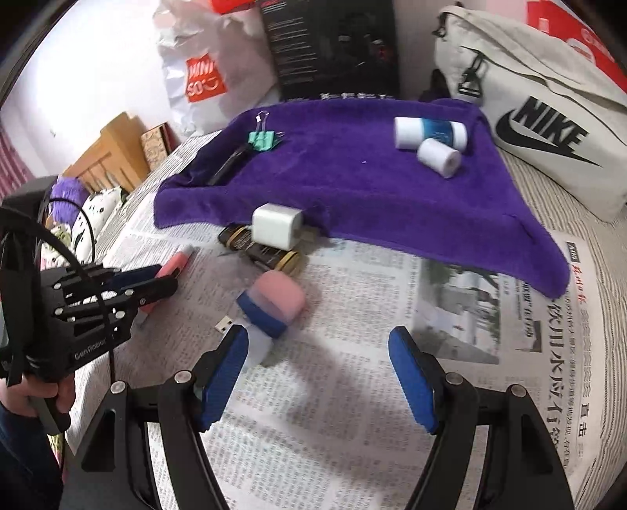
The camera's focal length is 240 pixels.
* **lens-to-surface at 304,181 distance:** 0.220 metres.
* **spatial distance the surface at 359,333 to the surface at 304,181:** 0.151 metres.
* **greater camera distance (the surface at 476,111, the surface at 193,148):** The surface at 193,148.
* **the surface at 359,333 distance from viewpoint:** 0.137 metres.
